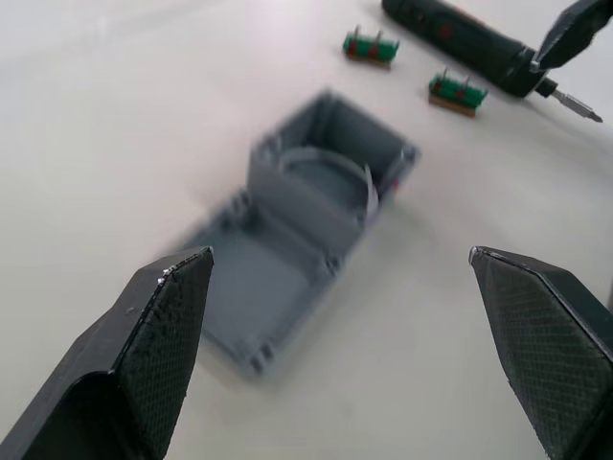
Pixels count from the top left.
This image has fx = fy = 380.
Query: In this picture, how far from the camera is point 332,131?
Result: Roughly 24.0 centimeters from the viewpoint.
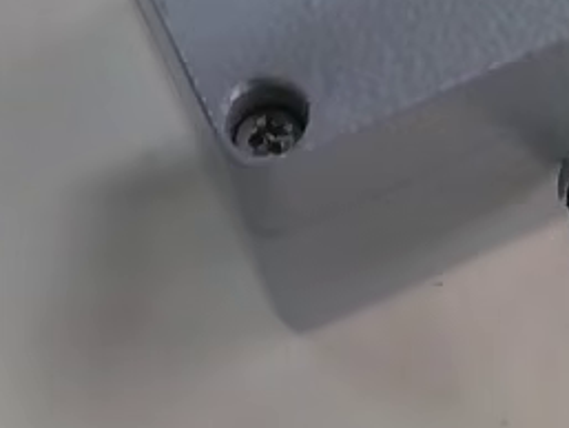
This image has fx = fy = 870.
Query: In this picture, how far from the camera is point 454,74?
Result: Roughly 8.1 centimeters from the viewpoint.
